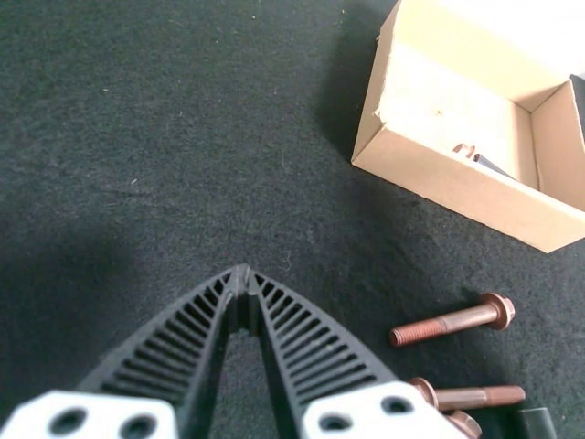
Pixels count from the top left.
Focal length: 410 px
Q1. What depth does the camera see the bolts at (452, 322) at?
A1. Somewhere near 21.8 centimeters.

Q2. What depth does the camera see point (135, 353) at?
A2. Somewhere near 9.1 centimeters.

Q3. What depth does the camera see point (393, 311) at?
A3. Somewhere near 22.1 centimeters.

